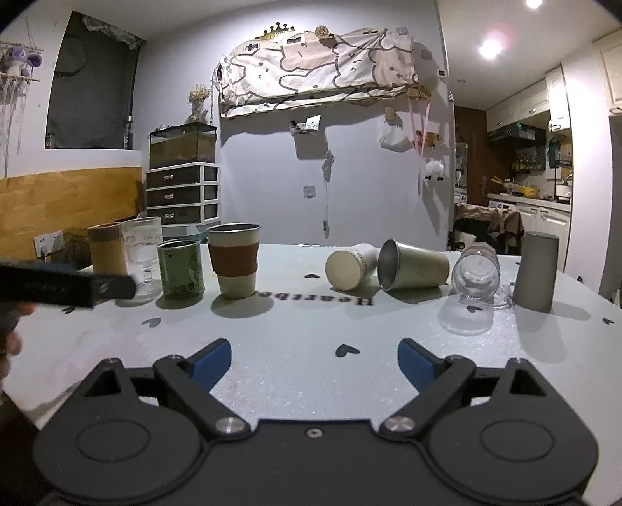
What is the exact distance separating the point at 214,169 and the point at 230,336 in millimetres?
1162

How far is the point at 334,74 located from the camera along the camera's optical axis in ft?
3.457

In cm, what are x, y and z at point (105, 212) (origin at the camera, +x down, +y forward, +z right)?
(-29.0, 114.0, -106.2)

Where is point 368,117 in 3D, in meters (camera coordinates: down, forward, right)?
(-0.662, 1.120, 0.220)

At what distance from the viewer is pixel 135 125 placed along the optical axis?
128.6 centimetres

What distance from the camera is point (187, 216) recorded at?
116.6cm

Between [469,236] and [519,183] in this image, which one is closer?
[469,236]

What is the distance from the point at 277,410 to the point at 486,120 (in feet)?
11.901

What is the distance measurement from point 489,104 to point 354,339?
3.264 m

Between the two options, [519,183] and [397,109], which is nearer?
[397,109]

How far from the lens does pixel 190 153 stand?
1.116 metres

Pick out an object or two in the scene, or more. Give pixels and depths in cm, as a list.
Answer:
- table (295, 335): 30.7 cm

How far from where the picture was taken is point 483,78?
5.720ft

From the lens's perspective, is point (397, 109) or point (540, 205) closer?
point (397, 109)

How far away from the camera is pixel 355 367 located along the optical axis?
0.814 ft

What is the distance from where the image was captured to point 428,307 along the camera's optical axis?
367 millimetres

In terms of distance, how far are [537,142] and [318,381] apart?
3142 millimetres

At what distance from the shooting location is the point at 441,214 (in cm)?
118.9
